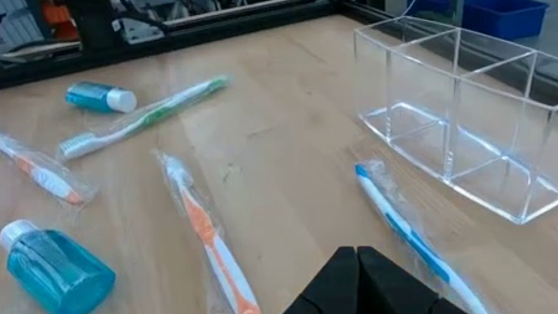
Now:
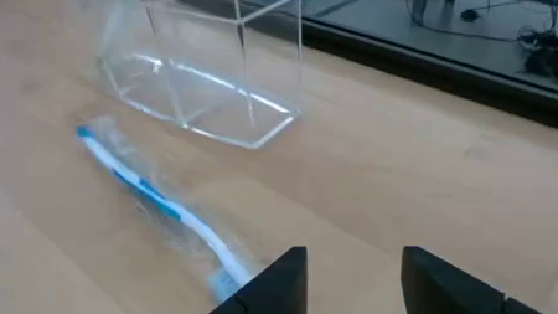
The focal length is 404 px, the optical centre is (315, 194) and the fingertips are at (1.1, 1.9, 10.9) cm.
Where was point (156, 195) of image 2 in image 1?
[428, 250]
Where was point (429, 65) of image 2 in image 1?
out of view
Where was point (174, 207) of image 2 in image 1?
[444, 268]
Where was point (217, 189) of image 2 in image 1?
[479, 257]
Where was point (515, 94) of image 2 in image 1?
out of view
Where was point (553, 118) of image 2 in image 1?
out of view
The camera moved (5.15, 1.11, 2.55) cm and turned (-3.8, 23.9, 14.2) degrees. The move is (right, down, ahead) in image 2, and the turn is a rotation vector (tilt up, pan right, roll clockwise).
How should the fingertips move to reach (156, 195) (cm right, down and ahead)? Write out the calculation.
Match in image 1: (428, 250)
Lens distortion: small
Corrected for the turn = (428, 250) rotated by (3.8, -23.9, -14.2) degrees = (264, 214)
Parallax in x = 264 − 156 = 108 px
Pixels from centre = 264 − 315 = -51 px
Depth = (focal length × move right − pixels from centre × move ahead) ÷ parallax = (404 × 5.15 − (-51) × 2.55) ÷ 108 = (2080.6 − (-130.05)) ÷ 108 = 2210.65 ÷ 108 = 20.5 cm
Right of the camera = (x − centre x) × depth ÷ focal length = (156 − 315) × 20.5 ÷ 404 = -8.1 cm
Down from the camera = (y − centre y) × depth ÷ focal length = (195 − 194) × 20.5 ÷ 404 = 0.1 cm
From the fingertips = (right, down, depth) − fingertips = (-8.1, 0.1, 20.5) − (1.1, 1.9, 10.9) = (-9.2, -1.8, 9.6) cm
Would the fingertips close on that exact spot? no
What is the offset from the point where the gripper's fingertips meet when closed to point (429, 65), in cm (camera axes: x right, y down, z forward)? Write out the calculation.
Match in image 1: out of view, so can't triangulate
Depth by eye ≈ 30.1 cm
Right of the camera = (x − centre x) × depth ÷ focal length = (429 − 315) × 30.1 ÷ 404 = 8.5 cm
Down from the camera = (y − centre y) × depth ÷ focal length = (65 − 194) × 30.1 ÷ 404 = -9.6 cm
From the fingertips = (right, down, depth) − fingertips = (8.5, -9.6, 30.1) − (1.1, 1.9, 10.9) = (7.4, -11.5, 19.2) cm
Would the fingertips close on that exact spot? no
